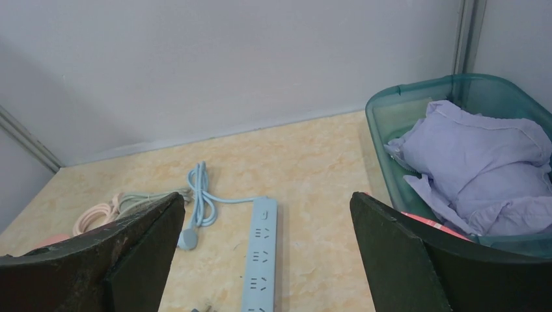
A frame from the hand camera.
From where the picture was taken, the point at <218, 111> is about 757 millimeters away.
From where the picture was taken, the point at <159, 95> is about 735 millimeters away.
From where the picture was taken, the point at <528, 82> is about 440 millimeters away.
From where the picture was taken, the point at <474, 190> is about 371 millimeters away.
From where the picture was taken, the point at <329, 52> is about 628 millimeters away.
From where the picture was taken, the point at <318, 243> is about 456 millimeters away.
